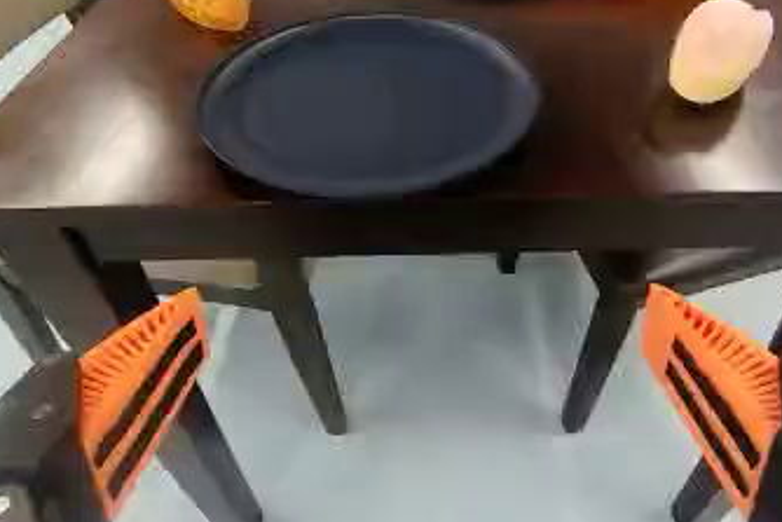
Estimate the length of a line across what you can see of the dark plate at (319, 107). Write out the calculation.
Physical size ≈ 24.0 cm
Endpoints: (200, 107), (539, 107)
Size in the image = 539 - 200 = 339 px
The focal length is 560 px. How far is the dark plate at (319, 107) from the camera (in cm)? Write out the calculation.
Distance from the camera = focal length · physical size / size in the image = 560 · 24.0 / 339 = 39.6 cm
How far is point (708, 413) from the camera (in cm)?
14.3
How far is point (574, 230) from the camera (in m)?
0.377
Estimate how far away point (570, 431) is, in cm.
96.3
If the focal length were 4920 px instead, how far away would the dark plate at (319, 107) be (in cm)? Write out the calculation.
Distance from the camera = focal length · physical size / size in the image = 4920 · 24.0 / 339 = 348.3 cm
